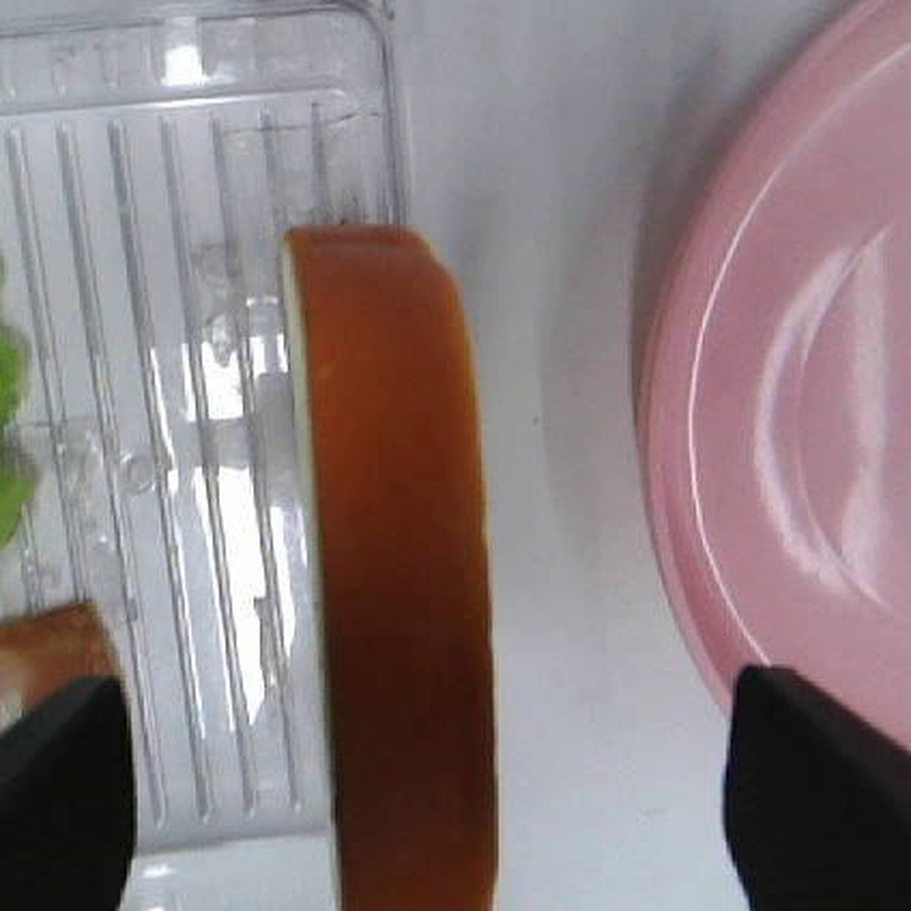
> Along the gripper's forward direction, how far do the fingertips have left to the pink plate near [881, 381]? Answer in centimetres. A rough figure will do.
13 centimetres
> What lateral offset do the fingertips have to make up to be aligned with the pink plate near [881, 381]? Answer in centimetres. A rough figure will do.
right: 11 centimetres
